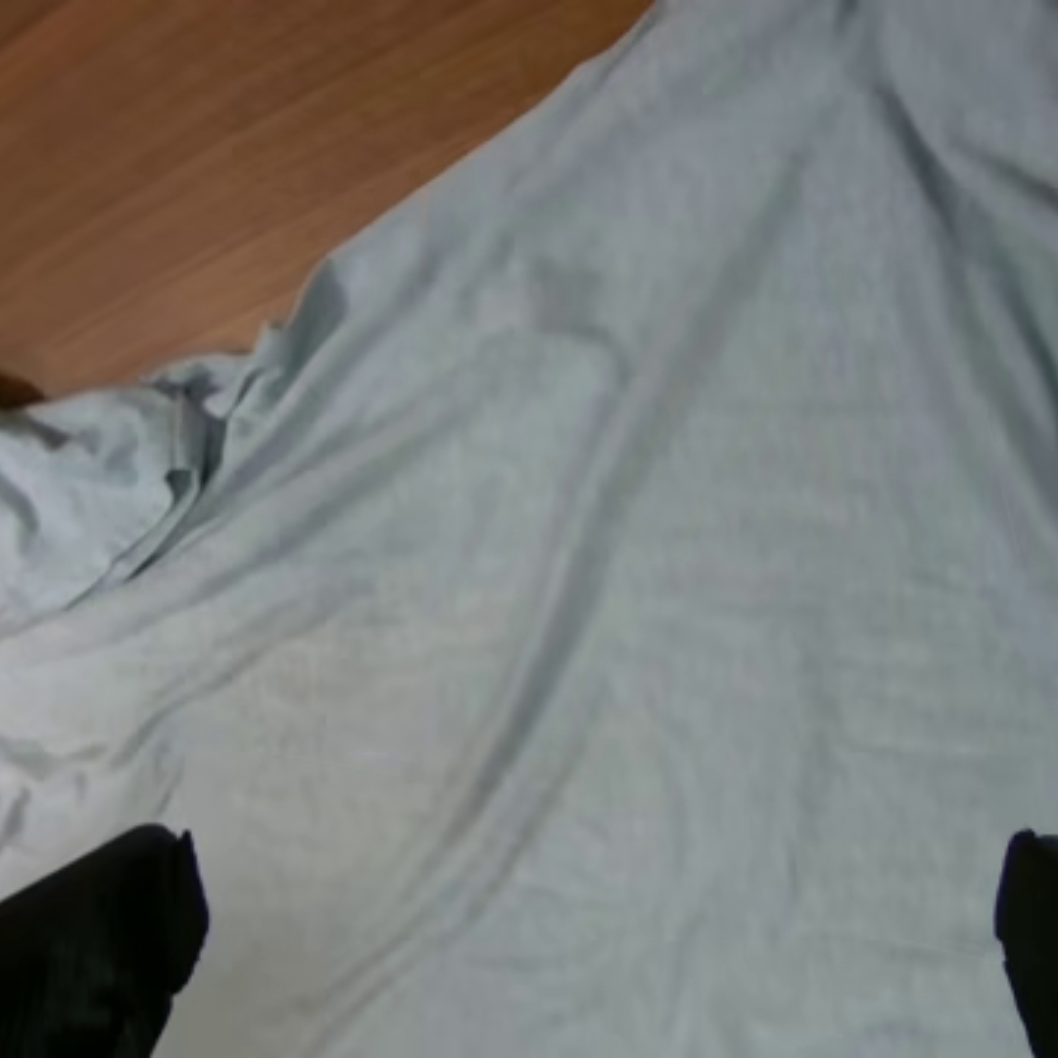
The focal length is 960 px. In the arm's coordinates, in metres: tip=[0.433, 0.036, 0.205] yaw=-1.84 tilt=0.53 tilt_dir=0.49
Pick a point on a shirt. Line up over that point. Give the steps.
Shirt: pixel (695, 530)
Where the gripper would land: (866, 605)
Gap right in the picture ≈ -0.055 m
Gap up in the picture ≈ 0.022 m
Picture right, in the arm's axes = (cos(yaw), sin(yaw)) = (cos(-1.84), sin(-1.84)) = (-0.266, -0.964)
Picture up, in the arm's axes = (-sin(yaw), cos(yaw)) = (0.964, -0.266)
Move = gap right × picture right + gap up × picture up = -0.055 × (-0.266, -0.964) + 0.022 × (0.964, -0.266) = (0.036, 0.047) m
New position = tip + move = (0.433, 0.036) + (0.036, 0.047) = (0.469, 0.083) m
Distance to move = √(0.036² + 0.047²) = 0.059 m
Already lined up (within 0.02 m)? 0.059 ≥ 0.02, so no
